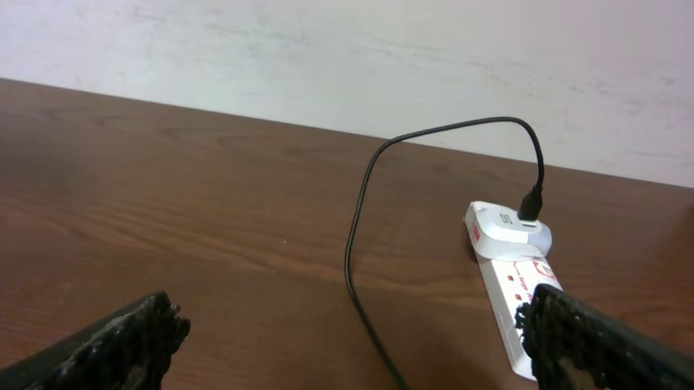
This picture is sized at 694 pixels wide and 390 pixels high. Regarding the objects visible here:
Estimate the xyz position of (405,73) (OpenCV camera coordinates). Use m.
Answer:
(0.097, -0.191, 0.558)

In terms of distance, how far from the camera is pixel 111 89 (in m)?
0.61

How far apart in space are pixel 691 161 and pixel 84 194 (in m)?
0.88

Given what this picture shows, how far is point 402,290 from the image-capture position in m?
0.32

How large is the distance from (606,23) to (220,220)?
1.913 feet

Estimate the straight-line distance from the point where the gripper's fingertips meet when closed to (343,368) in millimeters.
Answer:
179

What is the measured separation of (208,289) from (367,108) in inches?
15.89

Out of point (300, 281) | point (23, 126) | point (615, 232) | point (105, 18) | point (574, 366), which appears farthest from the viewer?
point (105, 18)

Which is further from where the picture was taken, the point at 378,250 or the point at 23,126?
the point at 23,126

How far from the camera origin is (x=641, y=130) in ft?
1.84

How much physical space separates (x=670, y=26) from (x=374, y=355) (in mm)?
600

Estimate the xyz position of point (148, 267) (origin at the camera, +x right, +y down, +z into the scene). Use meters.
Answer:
(-0.172, 0.065, 0.308)

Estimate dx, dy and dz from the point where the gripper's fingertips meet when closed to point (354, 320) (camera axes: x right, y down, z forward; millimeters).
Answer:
(9, 68, 190)

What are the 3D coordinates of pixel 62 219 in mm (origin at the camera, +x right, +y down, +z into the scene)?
(-281, 26, 348)

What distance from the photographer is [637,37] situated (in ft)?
1.63

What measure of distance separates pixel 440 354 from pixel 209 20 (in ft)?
1.82

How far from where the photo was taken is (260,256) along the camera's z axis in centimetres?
33.5

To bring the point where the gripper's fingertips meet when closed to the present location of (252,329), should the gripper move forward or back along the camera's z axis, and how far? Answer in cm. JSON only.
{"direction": "forward", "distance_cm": 17.3}

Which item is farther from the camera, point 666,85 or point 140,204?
point 666,85

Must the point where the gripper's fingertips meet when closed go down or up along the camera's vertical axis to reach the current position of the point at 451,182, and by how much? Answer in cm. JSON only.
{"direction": "up", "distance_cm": 5.0}

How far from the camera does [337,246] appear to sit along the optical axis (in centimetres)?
35.8

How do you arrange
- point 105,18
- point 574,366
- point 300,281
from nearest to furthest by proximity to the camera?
point 574,366 < point 300,281 < point 105,18

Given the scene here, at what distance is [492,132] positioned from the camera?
592mm

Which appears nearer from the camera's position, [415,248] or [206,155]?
[415,248]

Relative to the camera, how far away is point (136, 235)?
0.34 metres

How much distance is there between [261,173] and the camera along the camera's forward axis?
1.519ft

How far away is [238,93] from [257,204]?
28.1 centimetres
